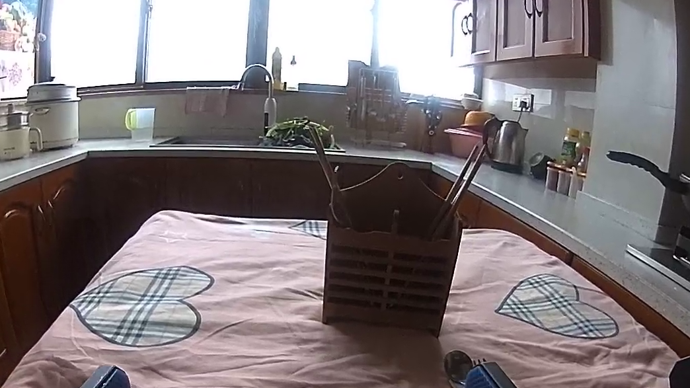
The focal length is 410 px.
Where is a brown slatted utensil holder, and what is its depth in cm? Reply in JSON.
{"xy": [390, 270], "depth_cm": 43.7}
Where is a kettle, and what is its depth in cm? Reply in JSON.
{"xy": [504, 141], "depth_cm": 155.1}
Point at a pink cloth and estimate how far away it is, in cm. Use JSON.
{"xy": [246, 344], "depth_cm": 41.4}
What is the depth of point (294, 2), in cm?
201.4
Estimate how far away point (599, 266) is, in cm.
59.8
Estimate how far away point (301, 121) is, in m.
1.819
